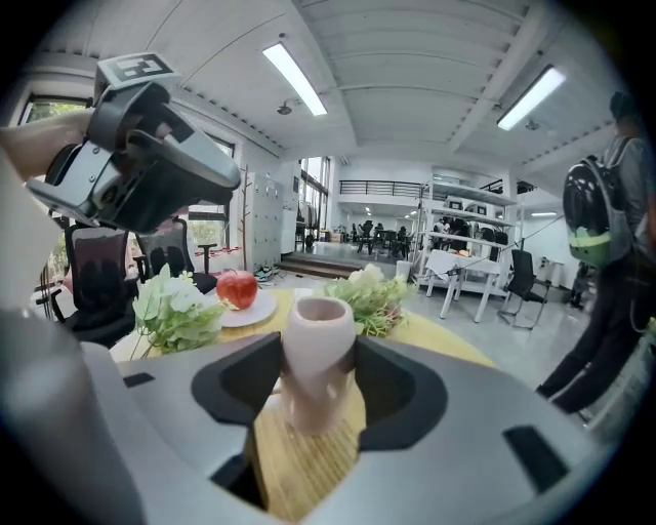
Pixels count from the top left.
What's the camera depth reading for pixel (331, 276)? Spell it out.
Two hundred seventy-nine centimetres.

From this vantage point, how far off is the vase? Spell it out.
Eight centimetres.

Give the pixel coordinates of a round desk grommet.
Not found.

